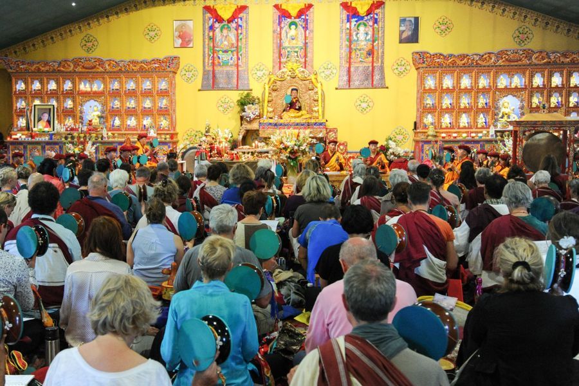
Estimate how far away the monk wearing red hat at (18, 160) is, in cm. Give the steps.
Edges: (17, 151), (17, 167)
Real size across the view ≈ 37.7 cm
Apparent size = 167 - 151 = 16 px
Focal length ≈ 620 px
Distance = focal length × real size / apparent size = 620 × 37.7 / 16 = 1460.9 cm
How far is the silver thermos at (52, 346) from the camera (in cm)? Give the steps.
Edges: (48, 327), (48, 365)
Real size across the view ≈ 23.7 cm
Apparent size = 365 - 327 = 38 px
Distance = focal length × real size / apparent size = 620 × 23.7 / 38 = 386.7 cm
